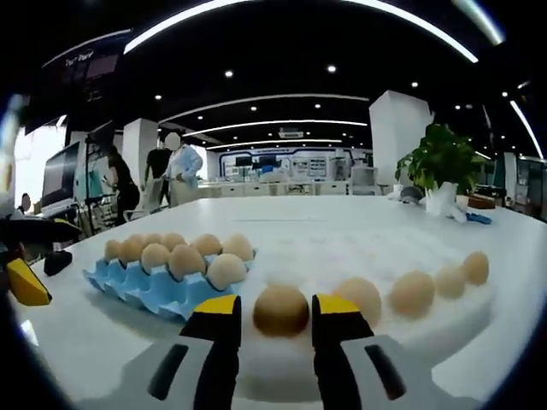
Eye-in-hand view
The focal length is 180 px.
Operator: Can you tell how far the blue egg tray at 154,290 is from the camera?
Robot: 0.5 ft
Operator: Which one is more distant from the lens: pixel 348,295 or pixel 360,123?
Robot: pixel 360,123
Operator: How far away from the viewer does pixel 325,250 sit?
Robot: 0.8 ft
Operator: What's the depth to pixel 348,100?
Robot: 12.1 ft
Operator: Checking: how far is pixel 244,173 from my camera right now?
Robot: 19.6 ft
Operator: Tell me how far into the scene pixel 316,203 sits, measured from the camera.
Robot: 2.7 ft
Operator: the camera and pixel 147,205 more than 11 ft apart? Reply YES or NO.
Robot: NO
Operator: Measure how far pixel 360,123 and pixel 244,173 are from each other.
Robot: 13.8 ft
